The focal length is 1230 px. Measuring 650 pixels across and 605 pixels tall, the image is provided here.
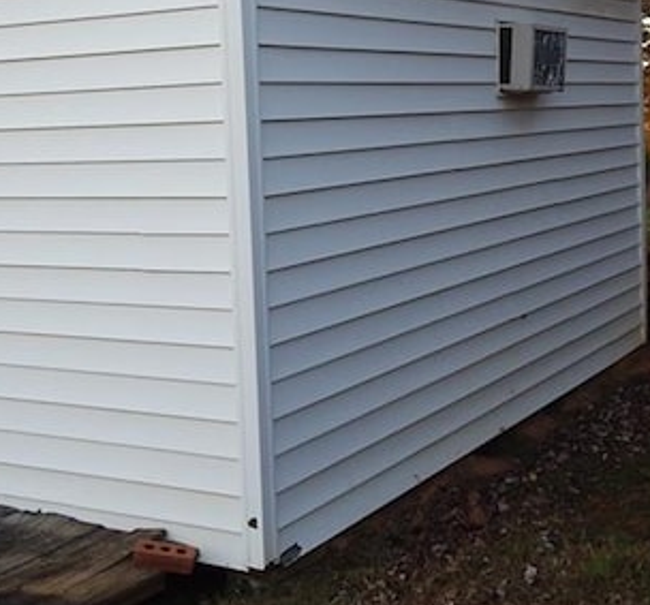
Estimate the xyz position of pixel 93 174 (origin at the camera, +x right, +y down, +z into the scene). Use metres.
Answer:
(-0.80, -0.44, 4.18)

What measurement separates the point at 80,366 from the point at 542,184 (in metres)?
2.94

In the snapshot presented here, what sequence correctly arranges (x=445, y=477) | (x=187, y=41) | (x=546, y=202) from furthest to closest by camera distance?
1. (x=546, y=202)
2. (x=445, y=477)
3. (x=187, y=41)

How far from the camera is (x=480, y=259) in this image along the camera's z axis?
562 centimetres

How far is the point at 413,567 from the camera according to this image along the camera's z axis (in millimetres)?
4262

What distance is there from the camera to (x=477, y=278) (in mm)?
5608

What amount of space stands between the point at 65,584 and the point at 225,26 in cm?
180

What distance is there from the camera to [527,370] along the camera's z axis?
6170 mm

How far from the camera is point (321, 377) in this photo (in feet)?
14.2

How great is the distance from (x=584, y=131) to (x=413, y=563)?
3374 mm

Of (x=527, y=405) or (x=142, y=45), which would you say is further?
(x=527, y=405)

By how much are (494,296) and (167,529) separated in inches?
88.0

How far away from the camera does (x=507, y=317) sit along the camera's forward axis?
595 centimetres

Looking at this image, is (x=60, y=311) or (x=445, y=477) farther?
(x=445, y=477)

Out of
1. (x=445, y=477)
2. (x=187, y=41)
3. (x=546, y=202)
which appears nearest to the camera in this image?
(x=187, y=41)

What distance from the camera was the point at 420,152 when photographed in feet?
16.6

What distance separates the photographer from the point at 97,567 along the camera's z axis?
3.91 metres

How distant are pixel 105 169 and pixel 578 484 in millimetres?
2388

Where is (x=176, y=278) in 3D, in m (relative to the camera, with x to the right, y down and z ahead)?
(-0.49, -0.08, 4.07)

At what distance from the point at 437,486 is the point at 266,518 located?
133 cm

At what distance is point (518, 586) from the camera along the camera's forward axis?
4.06 metres

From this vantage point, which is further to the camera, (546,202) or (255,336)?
(546,202)

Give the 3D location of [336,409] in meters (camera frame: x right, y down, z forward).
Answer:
(0.04, 0.38, 4.45)
